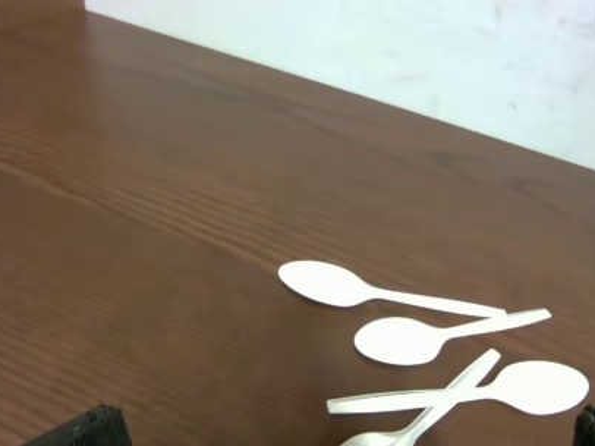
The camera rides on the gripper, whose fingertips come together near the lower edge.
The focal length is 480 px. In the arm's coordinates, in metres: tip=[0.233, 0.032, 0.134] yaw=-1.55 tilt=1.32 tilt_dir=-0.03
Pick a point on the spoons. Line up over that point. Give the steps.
Spoons: pixel (409, 341)
Where the gripper would land: below the picture
Error right in the picture ≈ 0.070 m
Error up in the picture ≈ 0.147 m
Picture right, in the arm's axes = (cos(yaw), sin(yaw)) = (cos(-1.55), sin(-1.55)) = (0.021, -1.000)
Picture up, in the arm's axes = (-sin(yaw), cos(yaw)) = (1.000, 0.021)
Move = error right * picture right + error up * picture up = 0.070 * (0.021, -1.000) + 0.147 * (1.000, 0.021) = (0.148, -0.067) m
New position = tip + move = (0.233, 0.032) + (0.148, -0.067) = (0.381, -0.035) m
Distance to move = sqrt(0.148^2 + (-0.067)^2) = 0.162 m
Lined up before the move (within 0.02 m)? 0.162 >= 0.02, so no
